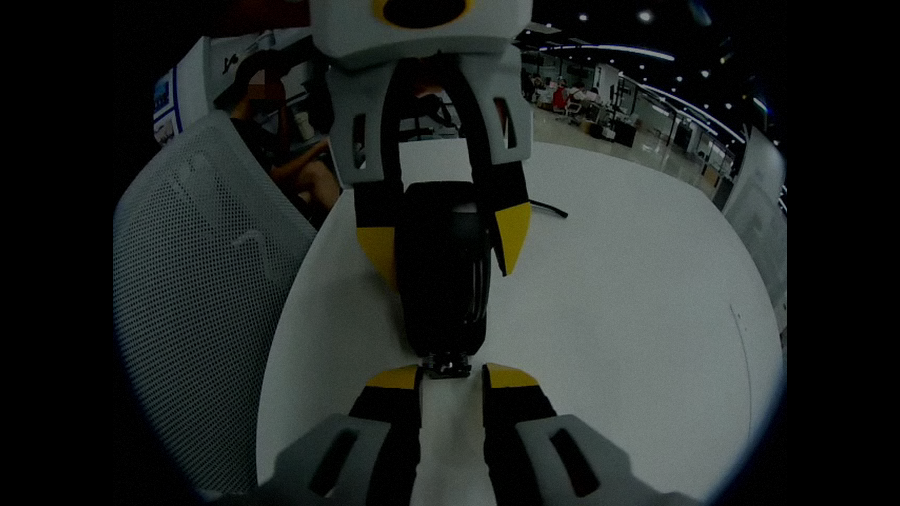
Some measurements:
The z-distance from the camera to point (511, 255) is 124 mm.
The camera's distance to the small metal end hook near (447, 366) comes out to 116 mm.
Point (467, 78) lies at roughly 75 mm from the camera.
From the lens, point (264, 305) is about 152 mm away.
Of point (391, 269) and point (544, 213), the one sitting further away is point (544, 213).
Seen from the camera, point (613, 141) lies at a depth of 2960 mm.
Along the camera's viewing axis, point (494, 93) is 81 mm out.
